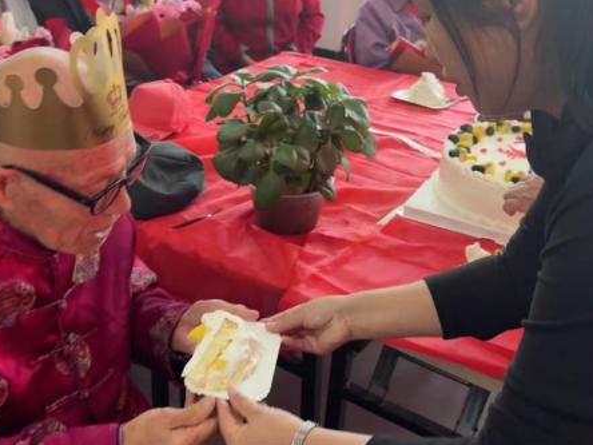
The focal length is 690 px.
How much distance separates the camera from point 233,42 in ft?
12.4

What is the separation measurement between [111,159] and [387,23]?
92.7 inches

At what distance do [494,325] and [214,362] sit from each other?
50 centimetres

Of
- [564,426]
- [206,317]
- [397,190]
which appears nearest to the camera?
[564,426]

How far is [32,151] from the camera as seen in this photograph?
100 cm

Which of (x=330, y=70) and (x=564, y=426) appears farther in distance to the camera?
(x=330, y=70)

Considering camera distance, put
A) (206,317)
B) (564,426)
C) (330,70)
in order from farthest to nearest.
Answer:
(330,70) > (206,317) > (564,426)

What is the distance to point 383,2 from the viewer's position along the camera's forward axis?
10.5ft

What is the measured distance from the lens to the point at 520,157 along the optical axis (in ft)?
6.15

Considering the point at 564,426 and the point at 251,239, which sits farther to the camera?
the point at 251,239

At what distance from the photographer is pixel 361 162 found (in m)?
2.09

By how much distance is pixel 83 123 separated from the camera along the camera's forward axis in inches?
39.6

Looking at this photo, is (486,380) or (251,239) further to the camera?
(251,239)

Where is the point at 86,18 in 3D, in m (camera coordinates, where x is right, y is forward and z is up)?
(-0.88, 2.82, 0.85)

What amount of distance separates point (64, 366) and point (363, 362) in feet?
4.85

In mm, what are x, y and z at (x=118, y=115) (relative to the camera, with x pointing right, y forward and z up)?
(-282, 1074, 169)

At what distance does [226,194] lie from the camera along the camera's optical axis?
1.86m

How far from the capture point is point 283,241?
5.42 ft

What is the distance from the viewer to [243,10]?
12.3ft

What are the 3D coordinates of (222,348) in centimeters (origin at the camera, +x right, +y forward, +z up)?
(-13, 126, -23)

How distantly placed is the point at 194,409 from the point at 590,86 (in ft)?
2.41

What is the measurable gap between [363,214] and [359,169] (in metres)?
0.27

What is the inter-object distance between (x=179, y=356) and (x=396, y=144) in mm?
1123
